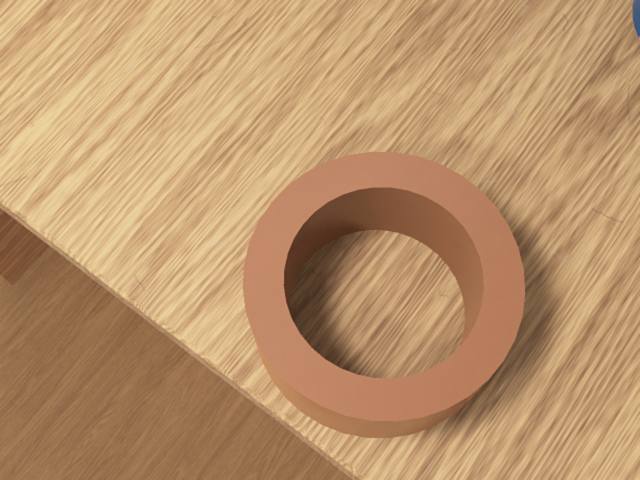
In the real scene, the spot at pixel [59, 58] and the spot at pixel [269, 226] are separated by 15.7 centimeters, point to point.
From the look of it, the spot at pixel [353, 434] is 35.5 centimeters from the camera.
Looking at the spot at pixel [350, 274] and the spot at pixel [347, 418], the camera sits closer to the spot at pixel [347, 418].
The estimated depth of the spot at pixel [269, 226] from the camera is 33.8 centimeters.
Between the spot at pixel [323, 215] and the spot at pixel [350, 274], the distance is 4.1 centimeters.
For the spot at pixel [59, 58] versus the spot at pixel [487, 271], the deeper object is the spot at pixel [59, 58].
